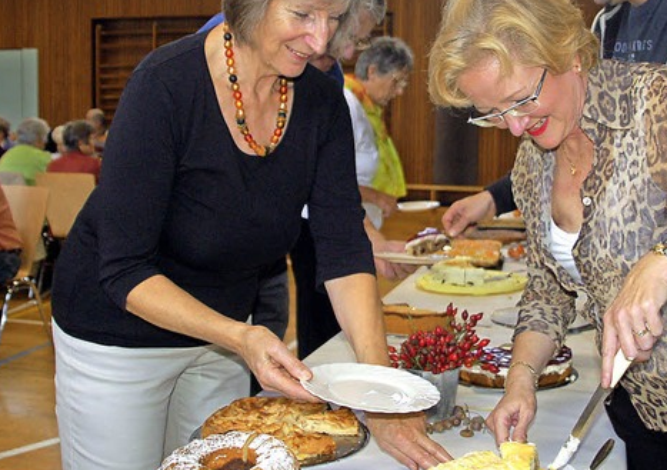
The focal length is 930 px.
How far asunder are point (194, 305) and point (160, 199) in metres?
0.19

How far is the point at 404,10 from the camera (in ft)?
35.5

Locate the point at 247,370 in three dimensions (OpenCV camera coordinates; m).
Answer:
(-0.17, 0.28, 1.89)

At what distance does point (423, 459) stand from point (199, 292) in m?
0.54

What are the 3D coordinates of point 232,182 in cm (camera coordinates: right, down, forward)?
(-17, -9, 157)

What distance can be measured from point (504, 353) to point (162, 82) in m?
0.88

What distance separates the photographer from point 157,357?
1658mm

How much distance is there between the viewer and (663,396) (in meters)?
1.42

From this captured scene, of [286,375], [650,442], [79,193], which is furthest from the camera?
[79,193]

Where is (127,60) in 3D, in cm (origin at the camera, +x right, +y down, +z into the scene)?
(-260, -220, 1178)

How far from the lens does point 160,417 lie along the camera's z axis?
1691 mm

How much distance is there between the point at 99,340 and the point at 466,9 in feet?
2.76

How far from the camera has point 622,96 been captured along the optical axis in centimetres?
138

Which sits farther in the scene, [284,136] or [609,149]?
[284,136]

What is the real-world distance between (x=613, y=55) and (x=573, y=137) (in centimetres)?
80

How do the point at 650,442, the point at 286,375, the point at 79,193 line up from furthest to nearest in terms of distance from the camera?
the point at 79,193 > the point at 650,442 > the point at 286,375

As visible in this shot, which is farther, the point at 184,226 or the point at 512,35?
the point at 184,226

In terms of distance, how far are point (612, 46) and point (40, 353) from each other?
3.82m

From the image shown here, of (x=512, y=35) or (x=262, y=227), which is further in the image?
(x=262, y=227)

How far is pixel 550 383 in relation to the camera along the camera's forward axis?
1.78 meters

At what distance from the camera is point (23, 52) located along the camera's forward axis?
12.1 meters

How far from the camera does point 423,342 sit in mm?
1559

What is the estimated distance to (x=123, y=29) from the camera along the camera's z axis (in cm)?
1174
